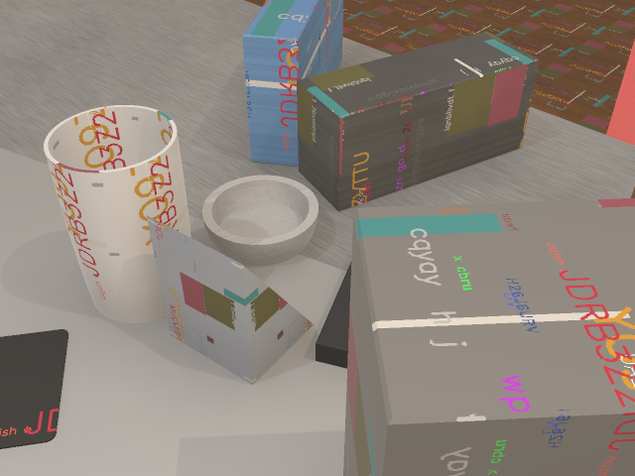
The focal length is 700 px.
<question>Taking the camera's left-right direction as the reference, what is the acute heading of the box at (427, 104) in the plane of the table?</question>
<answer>30 deg</answer>
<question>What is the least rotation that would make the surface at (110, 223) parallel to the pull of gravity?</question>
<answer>1 deg</answer>
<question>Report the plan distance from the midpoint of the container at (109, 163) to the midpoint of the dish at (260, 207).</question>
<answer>6 centimetres</answer>
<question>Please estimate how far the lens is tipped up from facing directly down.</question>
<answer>51 deg</answer>
